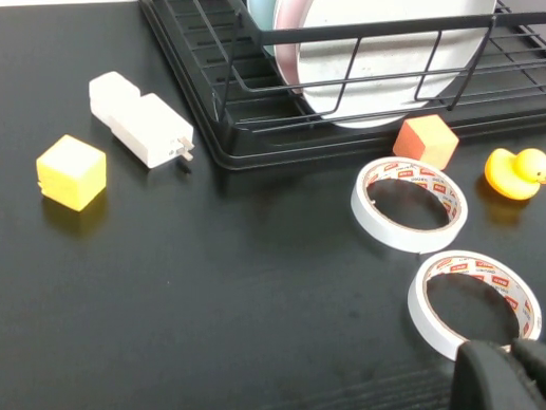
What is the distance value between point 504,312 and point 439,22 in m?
0.235

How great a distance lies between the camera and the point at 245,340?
0.432 m

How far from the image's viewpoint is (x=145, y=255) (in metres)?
0.471

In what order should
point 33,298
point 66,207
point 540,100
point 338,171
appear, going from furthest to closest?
point 540,100 → point 338,171 → point 66,207 → point 33,298

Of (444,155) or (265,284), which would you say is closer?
(265,284)

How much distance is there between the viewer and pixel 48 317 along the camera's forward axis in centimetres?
41.9

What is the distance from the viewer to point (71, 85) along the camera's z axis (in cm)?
60.0

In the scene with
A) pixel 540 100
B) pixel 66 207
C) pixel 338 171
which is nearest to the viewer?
pixel 66 207

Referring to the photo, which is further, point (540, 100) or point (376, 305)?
point (540, 100)

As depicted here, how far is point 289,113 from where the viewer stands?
60.9 cm

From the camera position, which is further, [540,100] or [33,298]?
[540,100]

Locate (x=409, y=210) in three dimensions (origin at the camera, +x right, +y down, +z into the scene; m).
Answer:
(0.118, 0.005, 0.555)

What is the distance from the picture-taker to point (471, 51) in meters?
0.610

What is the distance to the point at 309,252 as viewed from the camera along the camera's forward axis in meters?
0.501

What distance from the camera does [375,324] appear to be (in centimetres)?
46.0

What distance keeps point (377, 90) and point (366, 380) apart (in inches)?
11.55

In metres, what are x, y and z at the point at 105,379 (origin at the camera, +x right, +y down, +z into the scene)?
(-0.105, 0.109, 0.394)

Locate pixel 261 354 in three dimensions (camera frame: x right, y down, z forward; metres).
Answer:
(-0.008, 0.101, 0.426)

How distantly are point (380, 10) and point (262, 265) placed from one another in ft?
0.867

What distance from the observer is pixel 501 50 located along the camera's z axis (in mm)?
768

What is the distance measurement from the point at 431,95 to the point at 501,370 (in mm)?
562

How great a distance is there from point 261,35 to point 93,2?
339 mm

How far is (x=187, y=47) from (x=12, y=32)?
182mm
